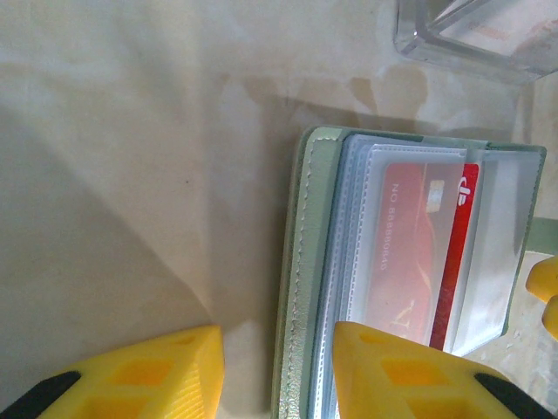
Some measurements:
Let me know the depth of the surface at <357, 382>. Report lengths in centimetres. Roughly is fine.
7
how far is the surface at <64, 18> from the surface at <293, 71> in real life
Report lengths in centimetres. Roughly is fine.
5
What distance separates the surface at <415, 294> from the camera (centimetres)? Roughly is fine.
12
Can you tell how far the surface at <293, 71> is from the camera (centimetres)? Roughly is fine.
9
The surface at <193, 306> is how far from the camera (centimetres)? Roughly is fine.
9
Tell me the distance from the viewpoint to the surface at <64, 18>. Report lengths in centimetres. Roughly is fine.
6
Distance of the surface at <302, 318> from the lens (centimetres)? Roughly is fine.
10
